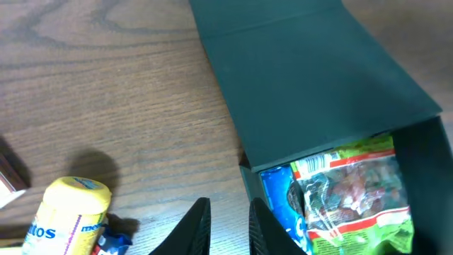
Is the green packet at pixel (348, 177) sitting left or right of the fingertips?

right

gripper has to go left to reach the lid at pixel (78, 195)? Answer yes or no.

yes

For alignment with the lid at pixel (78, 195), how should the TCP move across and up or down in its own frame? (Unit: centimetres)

13.8 left; 7.6 down

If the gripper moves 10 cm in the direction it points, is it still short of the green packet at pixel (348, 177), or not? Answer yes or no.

yes

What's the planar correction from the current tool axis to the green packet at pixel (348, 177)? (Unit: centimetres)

14.1 right; 9.7 down

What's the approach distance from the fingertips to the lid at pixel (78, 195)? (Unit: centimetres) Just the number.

9.0

